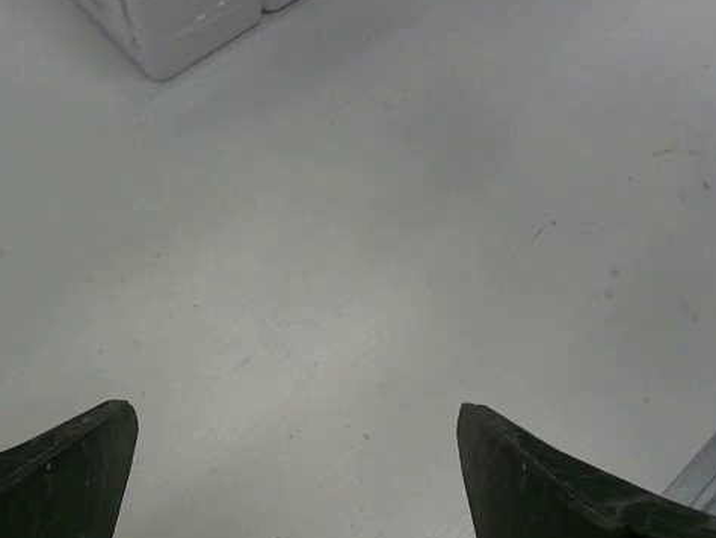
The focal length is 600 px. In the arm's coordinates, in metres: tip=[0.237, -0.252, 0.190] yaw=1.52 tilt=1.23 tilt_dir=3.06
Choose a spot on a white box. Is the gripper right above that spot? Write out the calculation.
White box: at (169, 24)
Spot straight below the gripper: (271, 491)
Gap right in the picture ≈ -0.070 m
Gap up in the picture ≈ 0.260 m
Picture right, in the arm's axes = (cos(yaw), sin(yaw)) = (cos(1.52), sin(1.52)) = (0.051, 0.999)
Picture up, in the arm's axes = (-sin(yaw), cos(yaw)) = (-0.999, 0.051)
Move = gap right · picture right + gap up · picture up = -0.070 · (0.051, 0.999) + 0.260 · (-0.999, 0.051) = (-0.263, -0.057) m
New position = tip + move = (0.237, -0.252) + (-0.263, -0.057) = (-0.026, -0.309) m
Length of the move = √((-0.263)² + (-0.057)²) = 0.269 m
Lined up (within 0.02 m)? 0.269 ≥ 0.02, so no
